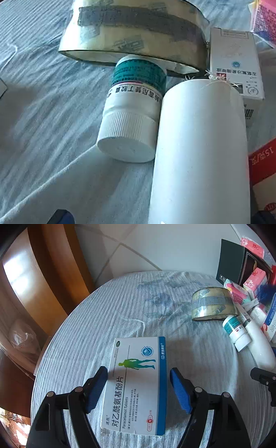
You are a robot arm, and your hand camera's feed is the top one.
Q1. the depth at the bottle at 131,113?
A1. About 130 millimetres.

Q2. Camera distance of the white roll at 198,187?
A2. About 92 millimetres.

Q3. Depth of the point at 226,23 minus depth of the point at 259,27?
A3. About 36 millimetres.

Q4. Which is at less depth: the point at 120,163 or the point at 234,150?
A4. The point at 234,150.

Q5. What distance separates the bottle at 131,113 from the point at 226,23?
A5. About 145 millimetres.

